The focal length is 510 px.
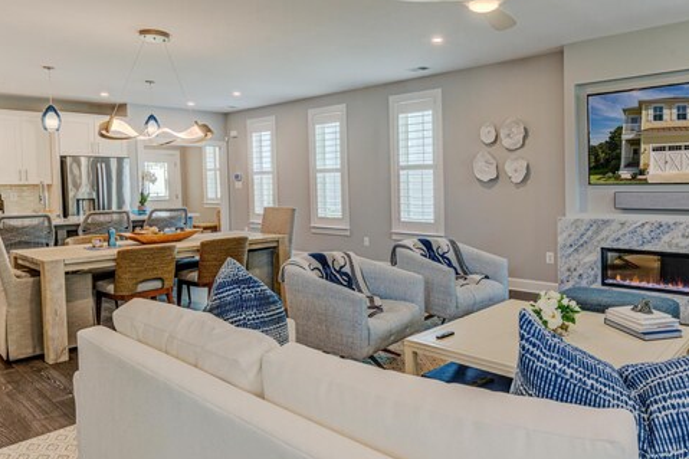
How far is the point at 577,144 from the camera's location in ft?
16.3

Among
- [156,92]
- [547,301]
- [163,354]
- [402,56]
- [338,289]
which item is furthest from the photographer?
[156,92]

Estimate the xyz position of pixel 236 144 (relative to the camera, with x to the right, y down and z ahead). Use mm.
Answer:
(-1961, -1566, 9579)

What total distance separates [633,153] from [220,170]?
723 cm

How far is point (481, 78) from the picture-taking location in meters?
5.88

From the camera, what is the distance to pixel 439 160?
637 centimetres

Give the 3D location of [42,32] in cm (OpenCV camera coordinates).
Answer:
(-259, -170, 460)

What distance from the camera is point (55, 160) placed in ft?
25.6

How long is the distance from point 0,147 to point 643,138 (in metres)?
7.98

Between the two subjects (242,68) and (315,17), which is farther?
(242,68)

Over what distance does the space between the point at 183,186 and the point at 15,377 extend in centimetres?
800

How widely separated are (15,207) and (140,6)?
17.2 feet

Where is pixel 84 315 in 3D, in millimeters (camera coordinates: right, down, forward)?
(-2021, 670, 4212)

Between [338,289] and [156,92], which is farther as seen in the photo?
[156,92]

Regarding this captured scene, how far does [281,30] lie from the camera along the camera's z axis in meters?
4.57

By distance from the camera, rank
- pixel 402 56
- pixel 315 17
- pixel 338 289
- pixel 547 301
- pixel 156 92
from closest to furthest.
pixel 547 301
pixel 338 289
pixel 315 17
pixel 402 56
pixel 156 92

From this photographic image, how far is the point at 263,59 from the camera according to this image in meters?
5.61

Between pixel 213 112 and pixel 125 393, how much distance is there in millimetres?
8504

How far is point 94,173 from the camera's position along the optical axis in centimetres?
796

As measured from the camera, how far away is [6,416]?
3.05 metres

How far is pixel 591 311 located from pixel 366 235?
4.31m

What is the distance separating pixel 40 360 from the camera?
4.01 metres
